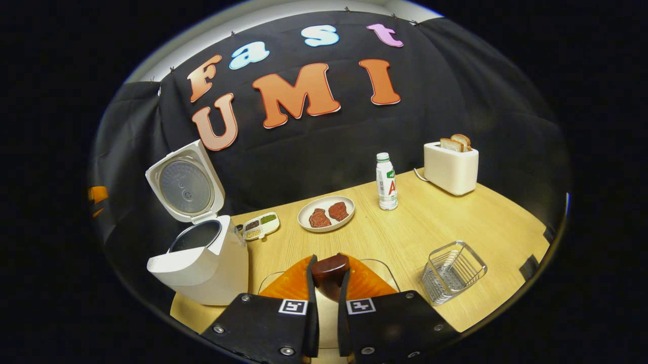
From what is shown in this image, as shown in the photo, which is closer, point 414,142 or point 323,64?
point 323,64

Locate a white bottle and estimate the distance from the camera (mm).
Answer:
(387, 182), 433 mm

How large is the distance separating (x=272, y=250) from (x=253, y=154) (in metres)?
0.547

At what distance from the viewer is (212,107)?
23.96 inches

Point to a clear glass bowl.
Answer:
[373, 264]

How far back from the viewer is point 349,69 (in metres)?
0.566

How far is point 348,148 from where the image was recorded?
2.437 feet

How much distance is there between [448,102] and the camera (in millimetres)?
606

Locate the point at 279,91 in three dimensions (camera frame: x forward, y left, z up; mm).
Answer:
(607, 215, 488)

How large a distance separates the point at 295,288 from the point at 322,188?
2.469 feet

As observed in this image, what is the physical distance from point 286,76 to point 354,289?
0.839m

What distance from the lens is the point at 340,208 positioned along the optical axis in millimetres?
552

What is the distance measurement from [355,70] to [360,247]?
815 mm

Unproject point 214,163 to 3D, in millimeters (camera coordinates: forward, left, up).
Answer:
(758, 633, 138)

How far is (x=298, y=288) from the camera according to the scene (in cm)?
8.4

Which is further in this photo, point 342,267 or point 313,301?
point 342,267

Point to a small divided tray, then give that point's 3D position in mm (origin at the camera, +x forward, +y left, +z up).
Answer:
(260, 225), at (579, 256, -180)

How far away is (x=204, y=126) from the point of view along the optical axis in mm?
654

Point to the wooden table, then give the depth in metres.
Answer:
[456,223], 0.303 metres

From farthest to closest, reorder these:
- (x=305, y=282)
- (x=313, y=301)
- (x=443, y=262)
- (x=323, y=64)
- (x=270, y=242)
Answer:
(x=323, y=64)
(x=270, y=242)
(x=443, y=262)
(x=305, y=282)
(x=313, y=301)

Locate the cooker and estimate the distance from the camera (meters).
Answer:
(202, 263), 0.173 meters

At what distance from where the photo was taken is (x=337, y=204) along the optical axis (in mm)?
582

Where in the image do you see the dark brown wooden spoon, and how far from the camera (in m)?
(330, 270), 0.100 m
